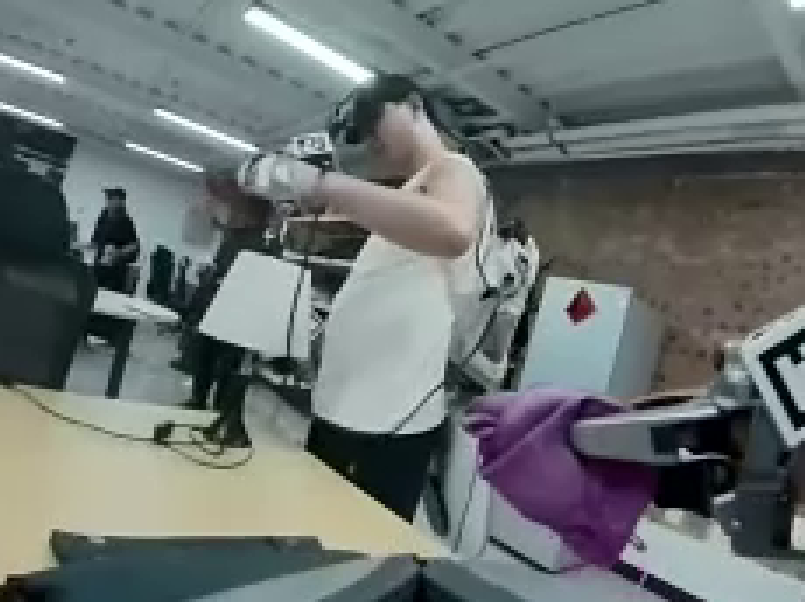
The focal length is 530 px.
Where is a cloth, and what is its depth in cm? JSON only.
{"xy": [589, 502], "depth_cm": 34.4}
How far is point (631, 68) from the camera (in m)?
2.945
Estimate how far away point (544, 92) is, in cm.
356.8
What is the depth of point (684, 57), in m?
2.658
